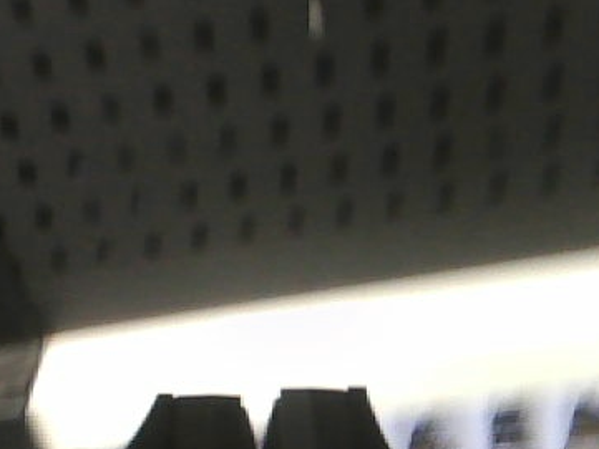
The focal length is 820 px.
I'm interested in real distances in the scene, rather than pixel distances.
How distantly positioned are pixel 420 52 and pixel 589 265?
0.10 metres

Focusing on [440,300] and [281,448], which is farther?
[440,300]

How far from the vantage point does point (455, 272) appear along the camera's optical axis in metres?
0.28

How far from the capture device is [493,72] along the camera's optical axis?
0.24 meters

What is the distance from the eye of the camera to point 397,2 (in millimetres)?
233

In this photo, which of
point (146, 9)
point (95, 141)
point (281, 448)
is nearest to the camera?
point (281, 448)

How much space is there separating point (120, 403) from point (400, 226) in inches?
4.41

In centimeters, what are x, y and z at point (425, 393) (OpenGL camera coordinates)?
(4.2, -5.7, -27.5)

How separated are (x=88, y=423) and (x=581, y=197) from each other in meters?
0.18

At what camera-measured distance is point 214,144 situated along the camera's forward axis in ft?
0.83

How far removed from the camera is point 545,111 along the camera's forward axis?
253 millimetres

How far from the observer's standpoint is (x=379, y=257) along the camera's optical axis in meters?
0.28

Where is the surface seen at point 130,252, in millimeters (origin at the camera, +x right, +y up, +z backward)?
(-57, -10, -273)

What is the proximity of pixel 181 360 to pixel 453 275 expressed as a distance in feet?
0.32

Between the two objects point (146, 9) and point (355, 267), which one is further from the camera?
point (355, 267)

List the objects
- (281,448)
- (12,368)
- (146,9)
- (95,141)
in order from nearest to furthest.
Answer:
(281,448)
(146,9)
(95,141)
(12,368)

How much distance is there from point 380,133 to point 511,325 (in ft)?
0.25

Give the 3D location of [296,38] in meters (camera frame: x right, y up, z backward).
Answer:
(-0.001, 0.054, -0.236)

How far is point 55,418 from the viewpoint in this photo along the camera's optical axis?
274 millimetres

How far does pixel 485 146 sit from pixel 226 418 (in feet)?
0.58

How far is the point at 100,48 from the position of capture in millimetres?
234

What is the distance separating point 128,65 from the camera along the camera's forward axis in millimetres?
237

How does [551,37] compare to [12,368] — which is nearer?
[551,37]
